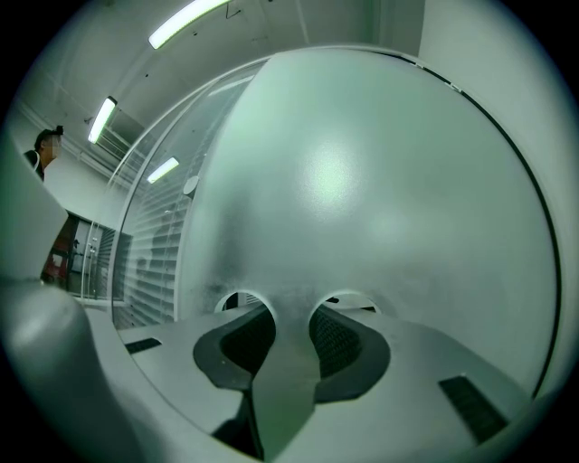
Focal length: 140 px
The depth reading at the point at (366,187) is 11.1 cm.
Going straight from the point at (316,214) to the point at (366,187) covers 5.4 cm.
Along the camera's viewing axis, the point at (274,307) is 10.0 cm out.
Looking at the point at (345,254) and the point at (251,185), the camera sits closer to the point at (345,254).
